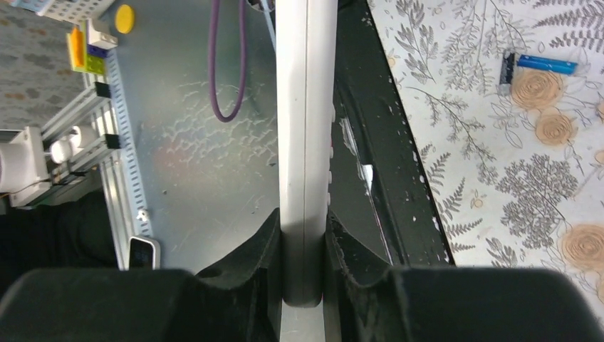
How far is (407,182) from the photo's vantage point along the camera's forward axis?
33.3 cm

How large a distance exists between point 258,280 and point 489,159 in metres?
0.30

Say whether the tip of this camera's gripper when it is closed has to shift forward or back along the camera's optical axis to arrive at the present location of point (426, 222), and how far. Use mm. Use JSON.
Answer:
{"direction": "forward", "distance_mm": 175}

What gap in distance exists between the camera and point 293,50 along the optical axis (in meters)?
0.08

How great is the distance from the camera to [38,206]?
776 mm

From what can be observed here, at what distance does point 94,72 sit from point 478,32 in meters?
0.65

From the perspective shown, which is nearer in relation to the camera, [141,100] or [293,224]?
[293,224]

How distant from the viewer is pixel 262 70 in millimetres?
419

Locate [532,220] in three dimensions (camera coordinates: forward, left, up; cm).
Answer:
(28.0, -20.9, -4.2)

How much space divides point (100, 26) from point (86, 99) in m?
0.14

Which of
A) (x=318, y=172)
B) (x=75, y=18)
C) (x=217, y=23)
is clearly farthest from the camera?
(x=75, y=18)

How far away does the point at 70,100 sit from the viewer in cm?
171.4

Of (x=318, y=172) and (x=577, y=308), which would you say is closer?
(x=577, y=308)

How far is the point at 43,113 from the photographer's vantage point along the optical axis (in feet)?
5.29

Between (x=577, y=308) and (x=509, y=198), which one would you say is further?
(x=509, y=198)

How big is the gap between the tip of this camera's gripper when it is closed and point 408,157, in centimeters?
21.8

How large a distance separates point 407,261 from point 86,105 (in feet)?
2.12

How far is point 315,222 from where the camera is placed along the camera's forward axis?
0.347 feet

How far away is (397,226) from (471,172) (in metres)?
0.09

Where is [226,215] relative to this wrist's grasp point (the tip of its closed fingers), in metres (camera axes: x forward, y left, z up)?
(0.307, 0.115, -0.042)

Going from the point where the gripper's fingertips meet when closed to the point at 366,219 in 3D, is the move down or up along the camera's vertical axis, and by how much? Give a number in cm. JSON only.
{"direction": "down", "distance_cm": 3.4}

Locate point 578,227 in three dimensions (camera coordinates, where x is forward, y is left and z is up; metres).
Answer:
(0.265, -0.237, -0.046)

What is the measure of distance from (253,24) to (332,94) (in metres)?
0.39

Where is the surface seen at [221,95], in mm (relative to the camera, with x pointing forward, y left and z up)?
(458, 125, 118)

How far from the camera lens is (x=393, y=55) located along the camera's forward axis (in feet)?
1.11

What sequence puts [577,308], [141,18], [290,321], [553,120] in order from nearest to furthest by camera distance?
[577,308]
[553,120]
[290,321]
[141,18]

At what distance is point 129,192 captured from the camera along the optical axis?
1.886ft
